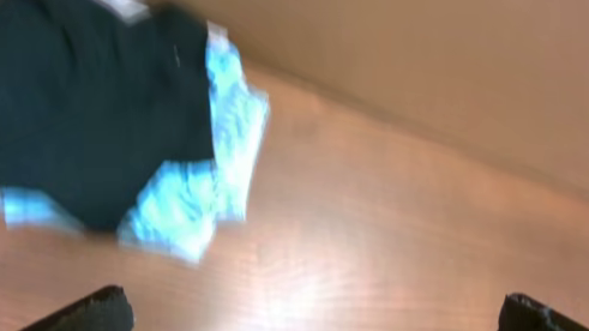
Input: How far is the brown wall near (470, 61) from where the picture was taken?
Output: 46.1 centimetres
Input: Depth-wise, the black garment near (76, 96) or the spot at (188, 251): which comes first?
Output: The black garment near (76, 96)
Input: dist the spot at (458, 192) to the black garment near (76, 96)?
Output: 52.8 centimetres
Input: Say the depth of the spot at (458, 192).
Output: 60.4 centimetres
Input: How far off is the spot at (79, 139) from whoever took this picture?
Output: 34.3 centimetres
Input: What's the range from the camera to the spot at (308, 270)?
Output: 50.3 centimetres
